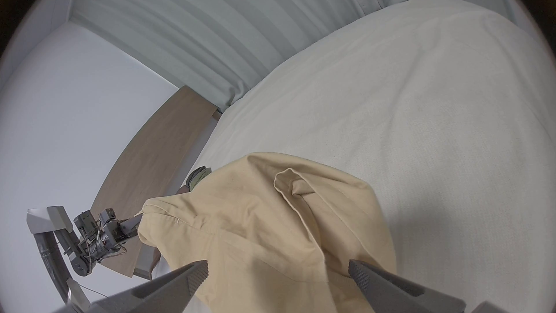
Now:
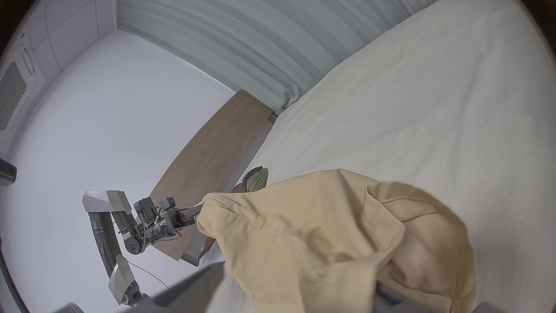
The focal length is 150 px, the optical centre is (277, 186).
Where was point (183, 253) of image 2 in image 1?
[135, 268]
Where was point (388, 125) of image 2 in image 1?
[322, 119]
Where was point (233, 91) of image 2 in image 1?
[176, 87]
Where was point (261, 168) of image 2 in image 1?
[204, 168]
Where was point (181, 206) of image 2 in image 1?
[123, 216]
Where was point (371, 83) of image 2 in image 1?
[311, 80]
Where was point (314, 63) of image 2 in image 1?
[260, 60]
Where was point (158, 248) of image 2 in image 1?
[107, 266]
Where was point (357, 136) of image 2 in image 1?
[294, 130]
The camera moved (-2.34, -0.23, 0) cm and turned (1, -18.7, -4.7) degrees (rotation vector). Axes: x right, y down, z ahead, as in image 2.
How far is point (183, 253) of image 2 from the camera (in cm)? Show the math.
Match in image 1: (135, 268)
Lens distortion: too large to triangulate
Estimated depth ≈ 86.2 cm
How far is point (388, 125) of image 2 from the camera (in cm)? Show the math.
Match in image 1: (322, 119)
Lens distortion: too large to triangulate
Estimated depth ≈ 20.7 cm
